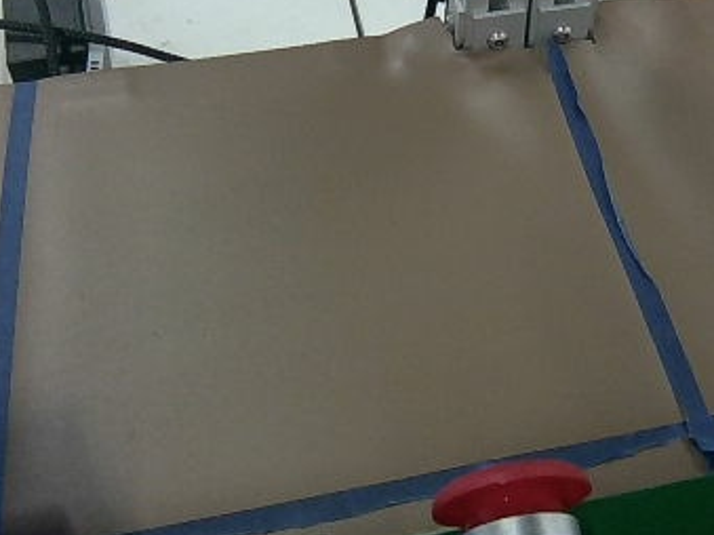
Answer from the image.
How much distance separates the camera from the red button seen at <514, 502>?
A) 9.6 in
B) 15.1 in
A)
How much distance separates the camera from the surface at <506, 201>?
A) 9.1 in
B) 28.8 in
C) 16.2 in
C)
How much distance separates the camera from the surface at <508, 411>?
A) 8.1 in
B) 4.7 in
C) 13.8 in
C)
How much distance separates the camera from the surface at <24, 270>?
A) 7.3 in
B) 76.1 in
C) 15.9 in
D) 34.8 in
C)
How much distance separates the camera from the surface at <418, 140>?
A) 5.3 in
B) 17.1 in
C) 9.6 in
B)
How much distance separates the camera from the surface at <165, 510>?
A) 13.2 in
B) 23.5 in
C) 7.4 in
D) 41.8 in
A)
